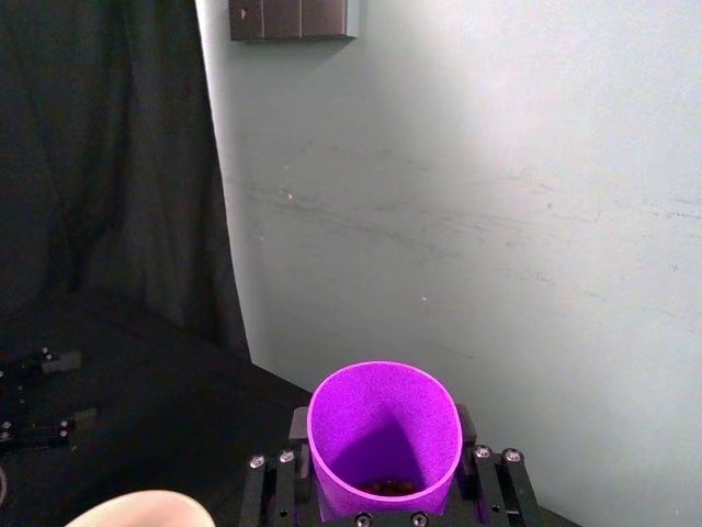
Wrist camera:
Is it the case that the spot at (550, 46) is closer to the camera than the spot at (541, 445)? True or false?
True

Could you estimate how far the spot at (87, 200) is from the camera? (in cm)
82.5 cm

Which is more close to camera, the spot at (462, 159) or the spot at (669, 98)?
The spot at (669, 98)

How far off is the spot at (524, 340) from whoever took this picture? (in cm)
72.0 cm

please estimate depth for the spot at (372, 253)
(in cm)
83.5 cm

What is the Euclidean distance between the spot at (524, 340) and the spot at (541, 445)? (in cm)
20.6 cm

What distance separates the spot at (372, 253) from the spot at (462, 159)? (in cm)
24.8 cm

